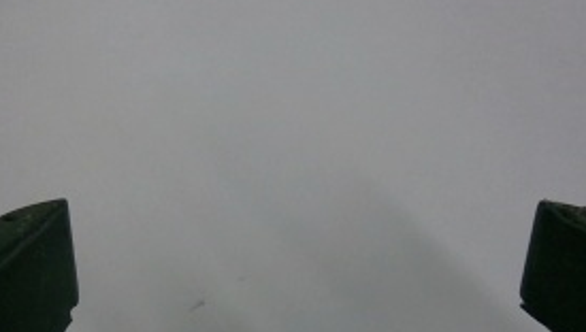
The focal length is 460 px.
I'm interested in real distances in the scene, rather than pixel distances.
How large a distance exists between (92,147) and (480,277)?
0.17m

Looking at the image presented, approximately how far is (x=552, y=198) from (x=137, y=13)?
22.5 centimetres

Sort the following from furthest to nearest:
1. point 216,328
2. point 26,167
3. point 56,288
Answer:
point 26,167 → point 216,328 → point 56,288

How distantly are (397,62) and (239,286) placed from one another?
0.14 meters

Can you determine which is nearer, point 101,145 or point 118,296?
point 118,296

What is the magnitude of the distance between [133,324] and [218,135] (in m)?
0.09

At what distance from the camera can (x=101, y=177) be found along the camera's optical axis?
0.20 metres

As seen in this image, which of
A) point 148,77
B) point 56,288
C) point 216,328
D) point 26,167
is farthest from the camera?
point 148,77

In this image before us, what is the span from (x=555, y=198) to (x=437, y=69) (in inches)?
3.32

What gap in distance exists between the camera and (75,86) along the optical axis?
0.22 m

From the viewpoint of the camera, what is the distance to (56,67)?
0.23 metres

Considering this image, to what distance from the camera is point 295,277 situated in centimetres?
18.0

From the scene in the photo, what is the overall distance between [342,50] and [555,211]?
0.18 m

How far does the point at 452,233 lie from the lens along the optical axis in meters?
0.20

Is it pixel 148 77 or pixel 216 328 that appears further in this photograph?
pixel 148 77

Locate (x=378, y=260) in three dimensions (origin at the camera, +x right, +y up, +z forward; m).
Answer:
(0.034, -0.038, 0.188)

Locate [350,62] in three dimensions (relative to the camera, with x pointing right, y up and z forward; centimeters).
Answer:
(2.9, 5.3, 24.5)

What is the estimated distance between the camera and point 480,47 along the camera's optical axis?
259 millimetres

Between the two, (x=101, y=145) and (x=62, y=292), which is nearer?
(x=62, y=292)

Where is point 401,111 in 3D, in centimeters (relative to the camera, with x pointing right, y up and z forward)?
(5.2, 2.6, 23.0)

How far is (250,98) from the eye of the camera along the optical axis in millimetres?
226

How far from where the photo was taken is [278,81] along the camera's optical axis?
0.23 m

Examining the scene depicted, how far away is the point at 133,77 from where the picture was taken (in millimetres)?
226
